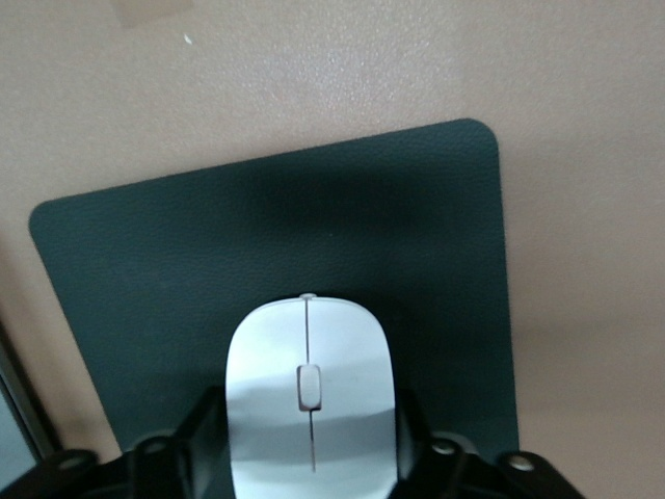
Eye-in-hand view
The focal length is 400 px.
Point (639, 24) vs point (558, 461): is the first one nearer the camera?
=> yes
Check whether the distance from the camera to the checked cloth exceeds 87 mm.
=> no checked cloth visible
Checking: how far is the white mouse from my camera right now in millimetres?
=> approximately 140 mm
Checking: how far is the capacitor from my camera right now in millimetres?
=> not in the image
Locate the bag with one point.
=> not found
